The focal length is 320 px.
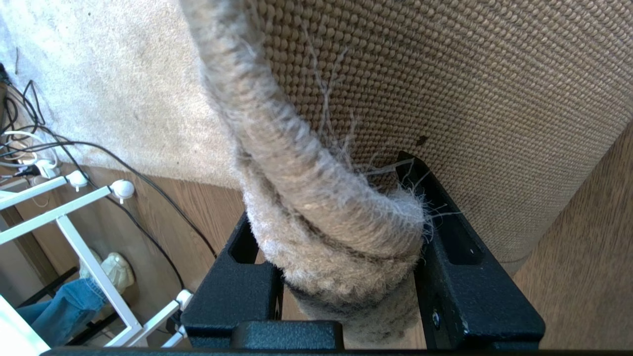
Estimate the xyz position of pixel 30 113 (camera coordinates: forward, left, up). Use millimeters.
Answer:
(830, 745, 180)

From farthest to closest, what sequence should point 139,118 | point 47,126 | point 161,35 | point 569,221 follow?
1. point 47,126
2. point 139,118
3. point 161,35
4. point 569,221

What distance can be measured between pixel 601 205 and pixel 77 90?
94.3 cm

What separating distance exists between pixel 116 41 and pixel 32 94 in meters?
0.50

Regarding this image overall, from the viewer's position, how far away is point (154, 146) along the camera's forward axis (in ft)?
2.19

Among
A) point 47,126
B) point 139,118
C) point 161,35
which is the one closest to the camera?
point 161,35

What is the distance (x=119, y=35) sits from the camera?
54.2 centimetres

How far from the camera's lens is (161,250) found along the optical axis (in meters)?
0.89

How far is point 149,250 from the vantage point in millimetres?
934

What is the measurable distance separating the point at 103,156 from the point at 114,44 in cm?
32.2

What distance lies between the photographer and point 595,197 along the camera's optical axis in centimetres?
30.1

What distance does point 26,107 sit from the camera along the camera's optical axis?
820 mm

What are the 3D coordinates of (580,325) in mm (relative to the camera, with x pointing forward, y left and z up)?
(373, -309, -167)

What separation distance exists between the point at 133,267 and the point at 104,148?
48.5cm

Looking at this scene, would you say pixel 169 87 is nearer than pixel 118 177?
Yes

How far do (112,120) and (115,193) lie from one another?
180 millimetres

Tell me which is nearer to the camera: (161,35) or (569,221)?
(569,221)

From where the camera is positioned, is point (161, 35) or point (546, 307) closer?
point (546, 307)

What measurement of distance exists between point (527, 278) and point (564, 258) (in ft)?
0.17

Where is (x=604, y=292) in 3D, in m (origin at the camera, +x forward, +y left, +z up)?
(0.341, -0.307, -0.117)

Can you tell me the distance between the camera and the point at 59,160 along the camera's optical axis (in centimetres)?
89.1

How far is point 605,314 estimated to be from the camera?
352 mm

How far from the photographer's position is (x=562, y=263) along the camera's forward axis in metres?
0.35
